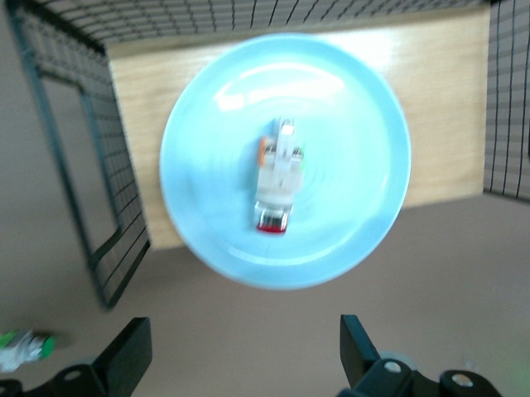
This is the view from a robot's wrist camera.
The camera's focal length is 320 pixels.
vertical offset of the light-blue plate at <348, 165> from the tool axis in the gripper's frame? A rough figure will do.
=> 8 centimetres up.
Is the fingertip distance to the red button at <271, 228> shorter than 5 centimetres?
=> No.
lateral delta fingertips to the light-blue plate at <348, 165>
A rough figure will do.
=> 7 centimetres to the right.
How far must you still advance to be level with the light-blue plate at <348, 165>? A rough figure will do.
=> Roughly 10 centimetres.
